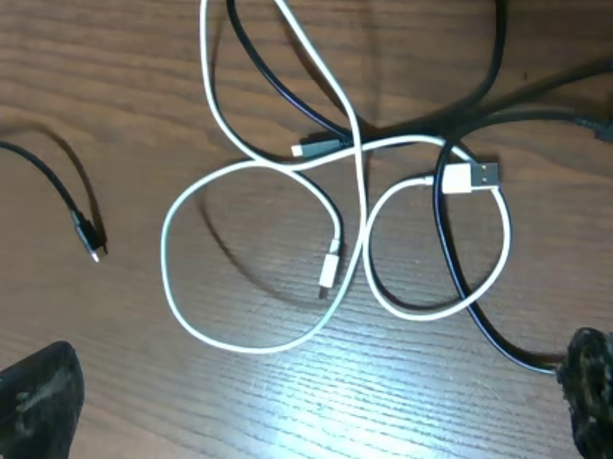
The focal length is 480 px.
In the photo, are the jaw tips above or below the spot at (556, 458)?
The jaw tips appear above the spot at (556, 458) in the photo.
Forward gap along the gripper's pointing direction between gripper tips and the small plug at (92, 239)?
Still 19.3 centimetres.
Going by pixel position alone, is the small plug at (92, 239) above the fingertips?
Yes.
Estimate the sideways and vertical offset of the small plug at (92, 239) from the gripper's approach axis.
It's 13.7 centimetres left and 6.7 centimetres down in the gripper's frame.
